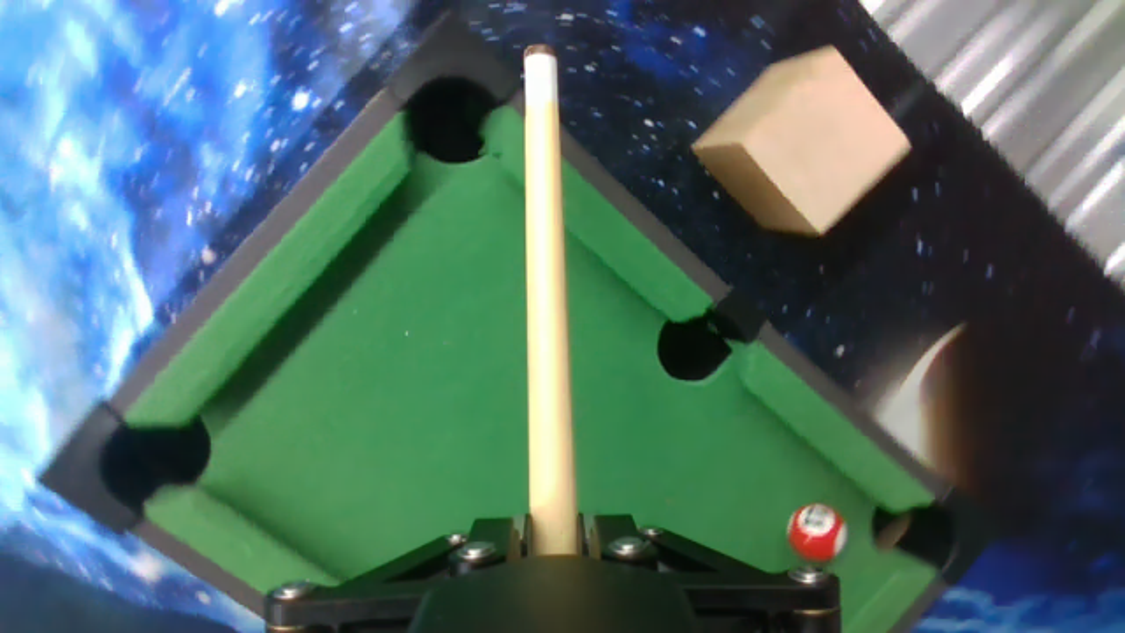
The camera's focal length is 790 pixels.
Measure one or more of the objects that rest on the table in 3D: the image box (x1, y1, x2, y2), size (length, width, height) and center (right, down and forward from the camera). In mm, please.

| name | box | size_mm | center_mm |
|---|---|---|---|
| wooden block | [693, 47, 911, 236] | [64, 64, 60] | [106, -79, 373] |

